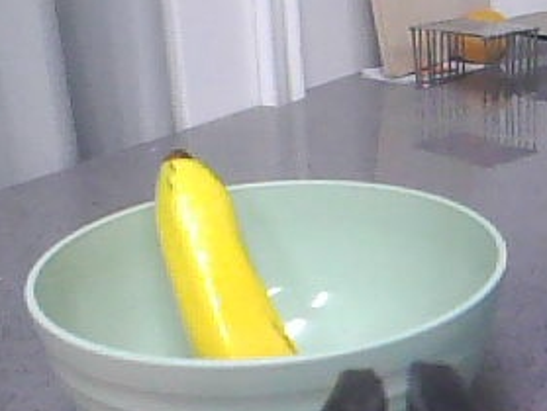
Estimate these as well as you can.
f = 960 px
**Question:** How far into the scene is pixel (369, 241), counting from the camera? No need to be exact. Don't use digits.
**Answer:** Four hundred eighty-seven millimetres.

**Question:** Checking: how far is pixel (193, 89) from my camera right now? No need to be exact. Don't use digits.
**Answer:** One thousand millimetres.

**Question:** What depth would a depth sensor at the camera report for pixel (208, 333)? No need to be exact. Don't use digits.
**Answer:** Four hundred thirty-four millimetres.

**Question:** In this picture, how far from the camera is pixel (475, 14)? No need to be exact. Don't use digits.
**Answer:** One thousand two hundred sixty-eight millimetres.

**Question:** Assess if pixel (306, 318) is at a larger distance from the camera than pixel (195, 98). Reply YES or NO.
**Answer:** NO.

